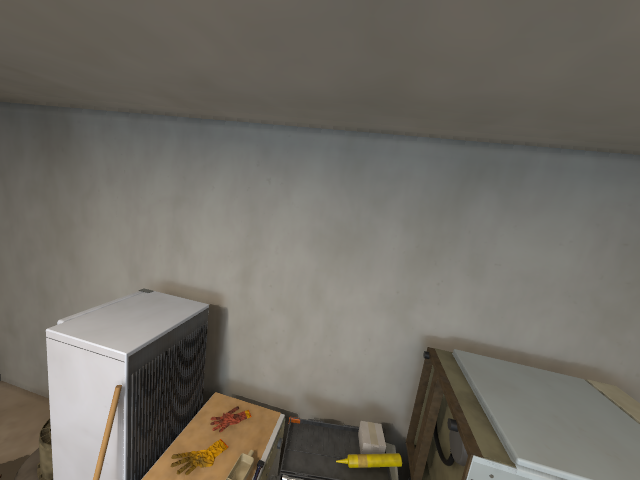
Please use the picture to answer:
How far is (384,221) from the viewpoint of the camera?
1.43 metres

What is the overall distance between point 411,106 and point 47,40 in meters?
1.34

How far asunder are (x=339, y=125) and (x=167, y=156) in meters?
1.22

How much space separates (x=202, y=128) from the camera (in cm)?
158.9

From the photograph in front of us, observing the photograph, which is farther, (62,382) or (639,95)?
(62,382)

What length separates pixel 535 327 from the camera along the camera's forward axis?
133.4 centimetres

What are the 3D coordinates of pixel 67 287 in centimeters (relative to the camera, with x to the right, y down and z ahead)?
(-213.4, 40.2, 203.3)

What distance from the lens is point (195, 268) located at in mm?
1744

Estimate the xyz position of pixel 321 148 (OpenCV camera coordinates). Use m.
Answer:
(0.009, -0.550, 1.447)

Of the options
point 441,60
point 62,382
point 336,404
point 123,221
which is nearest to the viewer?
point 441,60

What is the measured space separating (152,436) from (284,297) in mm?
950

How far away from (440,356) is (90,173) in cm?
266.9

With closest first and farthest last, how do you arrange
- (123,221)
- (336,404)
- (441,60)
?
(441,60) → (336,404) → (123,221)

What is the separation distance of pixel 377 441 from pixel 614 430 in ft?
3.11

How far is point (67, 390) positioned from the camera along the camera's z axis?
1098mm

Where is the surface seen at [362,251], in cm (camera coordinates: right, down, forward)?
(26.1, 7.1, 147.7)

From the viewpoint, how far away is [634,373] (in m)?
1.26

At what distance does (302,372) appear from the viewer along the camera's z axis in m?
1.67

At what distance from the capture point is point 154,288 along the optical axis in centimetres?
184.4

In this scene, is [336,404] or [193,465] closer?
[193,465]

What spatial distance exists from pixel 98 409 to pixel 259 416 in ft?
2.67

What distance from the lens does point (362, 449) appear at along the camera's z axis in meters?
1.27

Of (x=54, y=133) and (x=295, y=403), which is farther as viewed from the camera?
(x=54, y=133)
